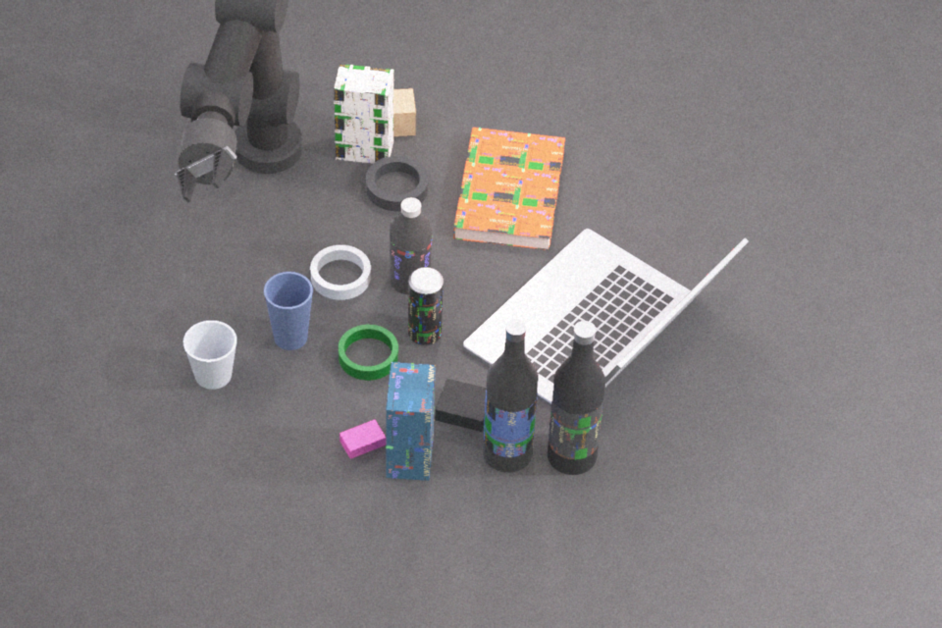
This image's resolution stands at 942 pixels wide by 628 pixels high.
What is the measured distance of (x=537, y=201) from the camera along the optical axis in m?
3.816

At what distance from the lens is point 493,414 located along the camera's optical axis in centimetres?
340.3

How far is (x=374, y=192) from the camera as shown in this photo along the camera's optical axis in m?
3.825

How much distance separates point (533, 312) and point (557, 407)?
32.4 cm

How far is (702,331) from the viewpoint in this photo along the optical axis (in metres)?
3.684

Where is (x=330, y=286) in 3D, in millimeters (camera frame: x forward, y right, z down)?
(3692, -225, -45)

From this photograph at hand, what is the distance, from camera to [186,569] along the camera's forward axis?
11.051ft

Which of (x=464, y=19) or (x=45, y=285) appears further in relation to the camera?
(x=464, y=19)

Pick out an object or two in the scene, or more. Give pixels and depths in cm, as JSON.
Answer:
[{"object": "can", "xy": [425, 306], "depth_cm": 357.2}]

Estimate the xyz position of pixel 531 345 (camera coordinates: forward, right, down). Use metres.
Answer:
(3.640, 0.095, 0.050)

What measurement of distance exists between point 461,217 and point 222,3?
538mm

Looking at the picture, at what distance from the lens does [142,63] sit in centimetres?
404.0

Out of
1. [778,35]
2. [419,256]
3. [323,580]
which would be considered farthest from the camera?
[778,35]

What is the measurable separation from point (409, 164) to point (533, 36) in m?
0.403

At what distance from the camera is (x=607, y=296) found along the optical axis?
370.8cm

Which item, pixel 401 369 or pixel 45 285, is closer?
pixel 401 369

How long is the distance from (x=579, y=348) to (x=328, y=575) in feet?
1.627

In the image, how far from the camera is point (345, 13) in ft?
13.568
